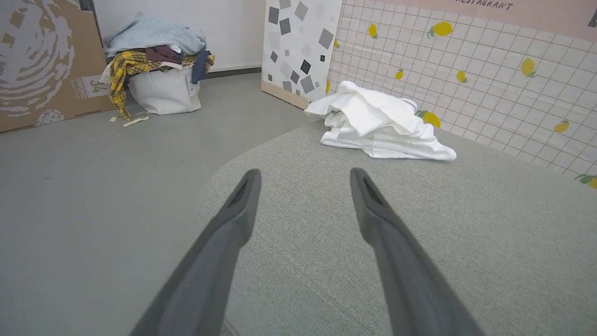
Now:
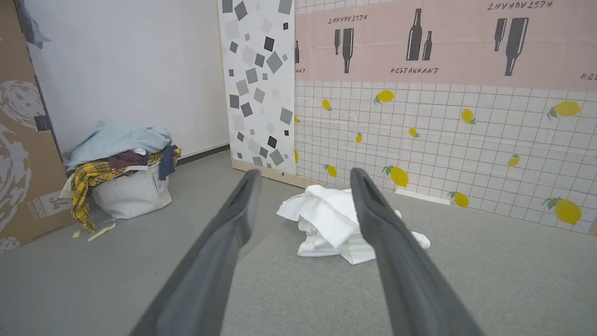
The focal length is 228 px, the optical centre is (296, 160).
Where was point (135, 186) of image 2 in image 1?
[169, 84]
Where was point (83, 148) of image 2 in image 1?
[122, 37]
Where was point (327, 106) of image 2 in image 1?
[373, 32]
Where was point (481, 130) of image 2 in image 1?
[537, 87]
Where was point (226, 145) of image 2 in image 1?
[258, 68]
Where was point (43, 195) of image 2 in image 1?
[84, 76]
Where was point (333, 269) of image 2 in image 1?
[352, 157]
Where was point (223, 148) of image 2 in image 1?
[254, 70]
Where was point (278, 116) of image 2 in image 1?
[317, 38]
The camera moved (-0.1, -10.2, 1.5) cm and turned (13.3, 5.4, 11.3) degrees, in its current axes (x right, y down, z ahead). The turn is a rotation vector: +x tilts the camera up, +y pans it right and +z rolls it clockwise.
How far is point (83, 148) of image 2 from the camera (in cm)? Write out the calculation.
In image 1: (122, 37)
Lens distortion: too large to triangulate
Depth ≈ 100.5 cm
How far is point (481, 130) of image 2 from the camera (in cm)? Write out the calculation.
In image 1: (537, 87)
Lens distortion: too large to triangulate
Depth ≈ 84.3 cm
